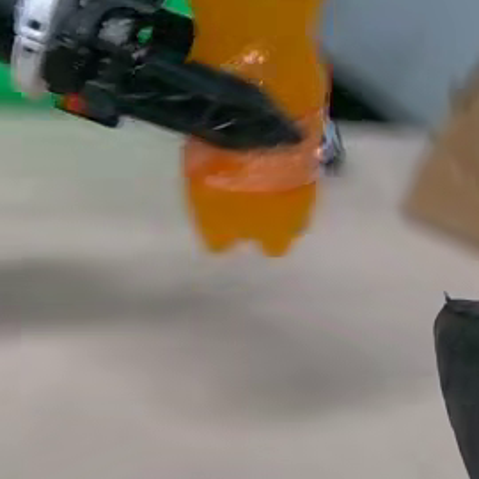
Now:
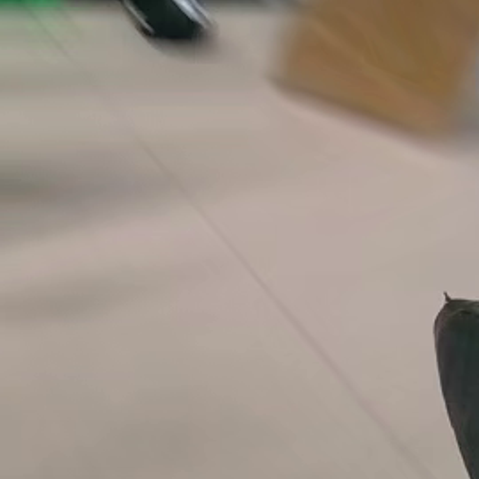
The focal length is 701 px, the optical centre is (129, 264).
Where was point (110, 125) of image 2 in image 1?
hidden
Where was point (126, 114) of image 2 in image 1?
hidden
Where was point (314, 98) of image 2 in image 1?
[439, 230]
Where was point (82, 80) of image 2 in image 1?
hidden
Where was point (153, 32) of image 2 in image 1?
hidden
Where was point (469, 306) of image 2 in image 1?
on the gripper
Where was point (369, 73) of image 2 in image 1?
out of view
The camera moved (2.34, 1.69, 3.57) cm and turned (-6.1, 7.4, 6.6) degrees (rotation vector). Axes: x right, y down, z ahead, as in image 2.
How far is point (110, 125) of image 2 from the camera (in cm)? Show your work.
In image 1: hidden, so can't triangulate
Depth ≈ 45.2 cm
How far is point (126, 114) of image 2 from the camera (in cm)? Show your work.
In image 1: hidden, so can't triangulate
Depth ≈ 46.9 cm
